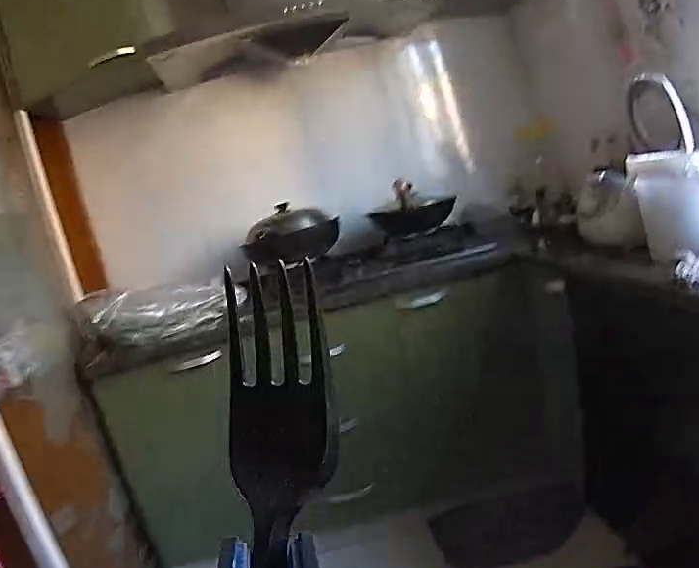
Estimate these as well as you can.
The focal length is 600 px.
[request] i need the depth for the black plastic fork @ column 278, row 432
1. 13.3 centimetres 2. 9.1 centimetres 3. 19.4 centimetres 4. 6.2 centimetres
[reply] 1. 13.3 centimetres
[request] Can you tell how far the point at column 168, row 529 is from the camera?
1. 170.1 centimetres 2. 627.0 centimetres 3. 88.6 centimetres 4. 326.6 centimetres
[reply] 1. 170.1 centimetres
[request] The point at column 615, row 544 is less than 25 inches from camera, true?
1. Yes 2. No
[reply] 2. No
